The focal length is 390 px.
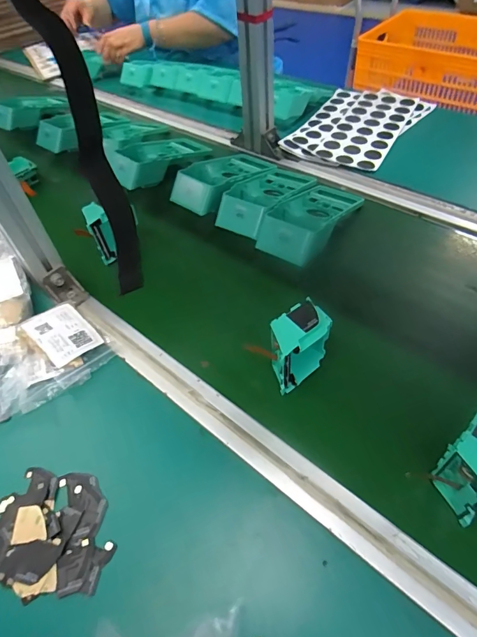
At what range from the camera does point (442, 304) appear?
0.476m

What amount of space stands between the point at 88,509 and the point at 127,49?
1.096 metres

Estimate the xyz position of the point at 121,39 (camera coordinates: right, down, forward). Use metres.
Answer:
(-0.293, -0.698, 0.986)

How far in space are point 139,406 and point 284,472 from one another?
0.545ft

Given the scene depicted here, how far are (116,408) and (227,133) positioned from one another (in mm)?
600

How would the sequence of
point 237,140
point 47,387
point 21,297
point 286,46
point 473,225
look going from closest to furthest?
1. point 47,387
2. point 21,297
3. point 473,225
4. point 237,140
5. point 286,46

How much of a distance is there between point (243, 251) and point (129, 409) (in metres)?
0.264

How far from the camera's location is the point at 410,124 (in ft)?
2.452

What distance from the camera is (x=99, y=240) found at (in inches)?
21.40

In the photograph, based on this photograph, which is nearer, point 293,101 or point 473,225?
point 473,225

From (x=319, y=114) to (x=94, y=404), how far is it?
710 mm

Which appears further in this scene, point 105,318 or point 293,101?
point 293,101

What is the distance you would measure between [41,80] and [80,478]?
1.128 m

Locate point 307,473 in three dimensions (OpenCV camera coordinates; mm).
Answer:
(63, 142, 359)

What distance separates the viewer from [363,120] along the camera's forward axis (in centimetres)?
75.3

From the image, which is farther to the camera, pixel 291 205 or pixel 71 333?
pixel 291 205

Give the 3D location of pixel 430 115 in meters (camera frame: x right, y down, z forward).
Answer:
(0.369, -0.390, 0.758)

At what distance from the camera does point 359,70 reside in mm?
1690

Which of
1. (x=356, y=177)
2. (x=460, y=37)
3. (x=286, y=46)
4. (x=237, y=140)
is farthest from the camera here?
(x=460, y=37)

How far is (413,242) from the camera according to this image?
545mm

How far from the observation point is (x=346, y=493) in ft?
1.134

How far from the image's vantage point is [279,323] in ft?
1.263

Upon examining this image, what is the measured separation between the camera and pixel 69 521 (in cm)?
34.9
